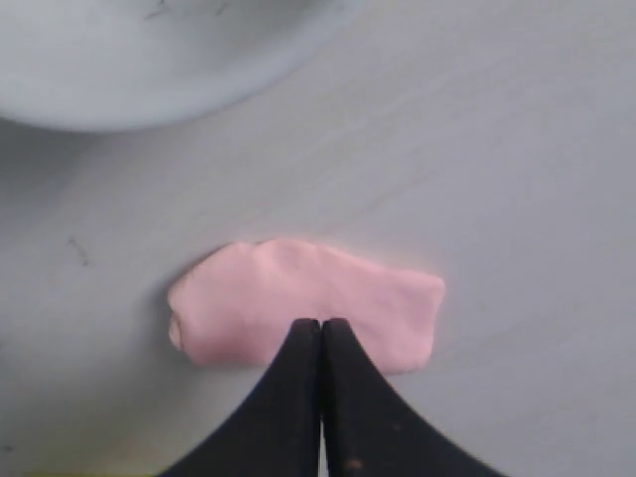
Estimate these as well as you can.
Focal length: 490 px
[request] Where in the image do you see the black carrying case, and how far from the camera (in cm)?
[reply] Can't see any black carrying case.
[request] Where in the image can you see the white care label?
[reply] No white care label in view.
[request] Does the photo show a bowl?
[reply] Yes.
